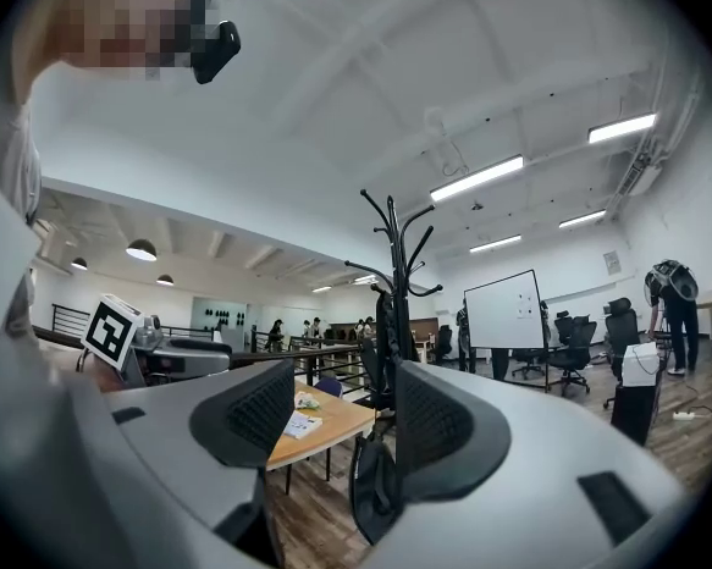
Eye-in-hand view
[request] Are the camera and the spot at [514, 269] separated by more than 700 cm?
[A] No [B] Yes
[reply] A
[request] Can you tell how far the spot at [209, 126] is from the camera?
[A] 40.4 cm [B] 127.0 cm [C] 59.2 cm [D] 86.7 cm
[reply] B
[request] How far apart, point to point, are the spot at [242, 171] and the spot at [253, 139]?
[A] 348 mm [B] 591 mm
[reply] B
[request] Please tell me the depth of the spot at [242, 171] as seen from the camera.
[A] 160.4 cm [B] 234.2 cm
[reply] A
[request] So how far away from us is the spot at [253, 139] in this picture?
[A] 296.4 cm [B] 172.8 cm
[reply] B
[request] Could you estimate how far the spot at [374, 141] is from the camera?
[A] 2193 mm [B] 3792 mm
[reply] A
